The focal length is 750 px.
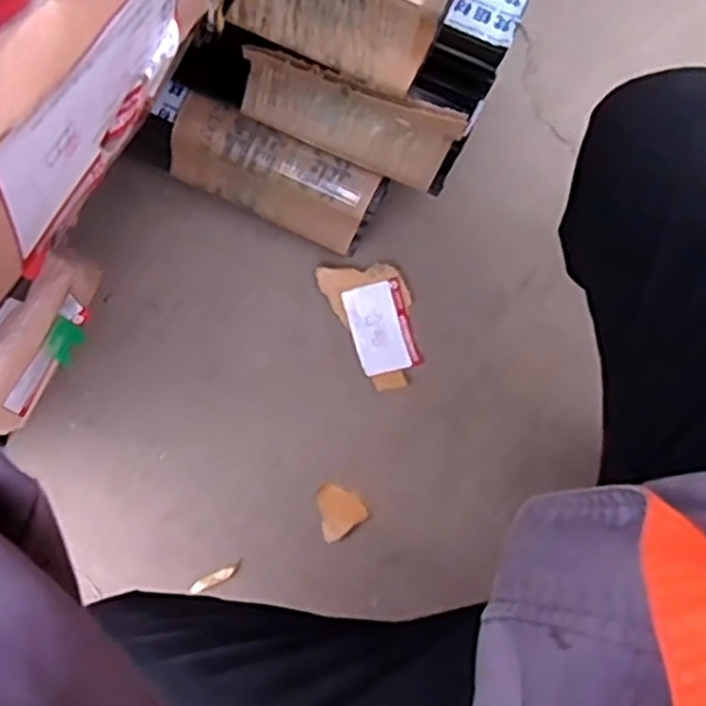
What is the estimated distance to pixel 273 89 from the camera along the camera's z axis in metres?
0.63

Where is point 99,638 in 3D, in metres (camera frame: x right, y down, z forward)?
(-0.052, 0.058, 0.149)

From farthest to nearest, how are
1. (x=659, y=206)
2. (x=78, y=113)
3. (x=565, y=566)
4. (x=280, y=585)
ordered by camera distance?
(x=280, y=585)
(x=659, y=206)
(x=565, y=566)
(x=78, y=113)

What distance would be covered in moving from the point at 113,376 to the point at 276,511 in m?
0.21

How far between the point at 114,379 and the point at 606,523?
0.53 meters

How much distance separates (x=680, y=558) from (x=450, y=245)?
0.60 meters

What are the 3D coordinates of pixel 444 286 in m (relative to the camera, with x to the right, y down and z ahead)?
(0.093, -0.071, 0.810)

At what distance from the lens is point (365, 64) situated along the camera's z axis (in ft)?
1.69

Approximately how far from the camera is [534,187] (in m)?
0.85

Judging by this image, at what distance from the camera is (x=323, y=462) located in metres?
0.76

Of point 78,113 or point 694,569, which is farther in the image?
point 694,569

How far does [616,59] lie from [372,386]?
1.598 feet

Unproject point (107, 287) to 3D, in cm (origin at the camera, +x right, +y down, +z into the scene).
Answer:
(-25.9, -6.8, 75.1)

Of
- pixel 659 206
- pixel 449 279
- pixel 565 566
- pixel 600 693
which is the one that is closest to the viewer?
pixel 600 693

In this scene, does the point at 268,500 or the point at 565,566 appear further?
the point at 268,500

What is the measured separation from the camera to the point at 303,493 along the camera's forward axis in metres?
0.75

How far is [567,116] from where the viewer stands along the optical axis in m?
0.88

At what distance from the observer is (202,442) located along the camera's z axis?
74.4cm

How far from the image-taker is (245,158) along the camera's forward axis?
0.69m

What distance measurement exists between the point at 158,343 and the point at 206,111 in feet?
0.78

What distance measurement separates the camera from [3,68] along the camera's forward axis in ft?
0.55

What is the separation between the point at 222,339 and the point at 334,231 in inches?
6.32

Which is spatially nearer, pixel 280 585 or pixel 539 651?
pixel 539 651
